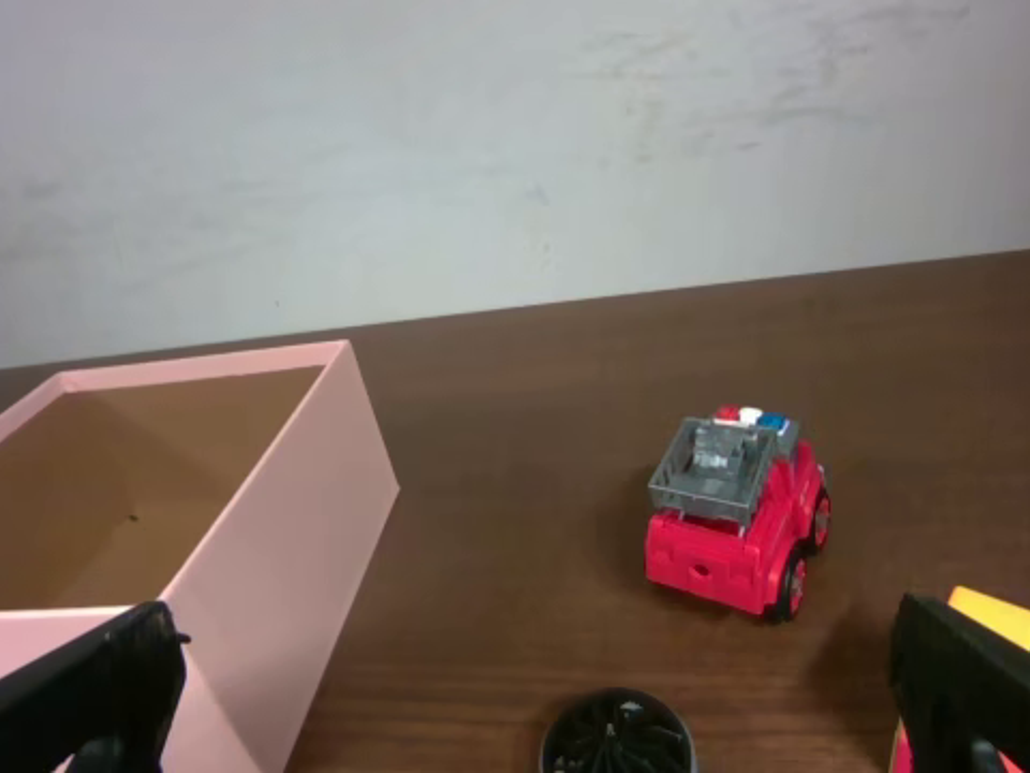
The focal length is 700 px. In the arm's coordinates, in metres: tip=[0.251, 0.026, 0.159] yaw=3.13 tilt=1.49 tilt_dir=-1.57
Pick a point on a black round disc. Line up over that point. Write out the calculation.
Black round disc: pixel (621, 739)
Where the gripper would land: below the picture
Offset right in the picture ≈ 0.009 m
Offset up in the picture ≈ 0.081 m
Picture right, in the arm's axes = (cos(yaw), sin(yaw)) = (cos(3.13), sin(3.13)) = (-1.000, 0.012)
Picture up, in the arm's axes = (-sin(yaw), cos(yaw)) = (-0.012, -1.000)
Move = offset right × picture right + offset up × picture up = 0.009 × (-1.000, 0.012) + 0.081 × (-0.012, -1.000) = (-0.010, -0.081) m
New position = tip + move = (0.251, 0.026) + (-0.010, -0.081) = (0.241, -0.055) m
Distance to move = √((-0.010)² + (-0.081)²) = 0.082 m
Lined up before the move (within 0.02 m)? 0.082 ≥ 0.02, so no
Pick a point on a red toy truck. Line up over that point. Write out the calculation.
Red toy truck: pixel (739, 509)
Where the gripper would land: below the picture
Offset right in the picture ≈ 0.062 m
Offset up in the picture ≈ 0.132 m
Picture right, in the arm's axes = (cos(yaw), sin(yaw)) = (cos(3.13), sin(3.13)) = (-1.000, 0.012)
Picture up, in the arm's axes = (-sin(yaw), cos(yaw)) = (-0.012, -1.000)
Move = offset right × picture right + offset up × picture up = 0.062 × (-1.000, 0.012) + 0.132 × (-0.012, -1.000) = (-0.064, -0.131) m
New position = tip + move = (0.251, 0.026) + (-0.064, -0.131) = (0.187, -0.105) m
Distance to move = √((-0.064)² + (-0.131)²) = 0.146 m
Lined up before the move (within 0.02 m)? 0.146 ≥ 0.02, so no
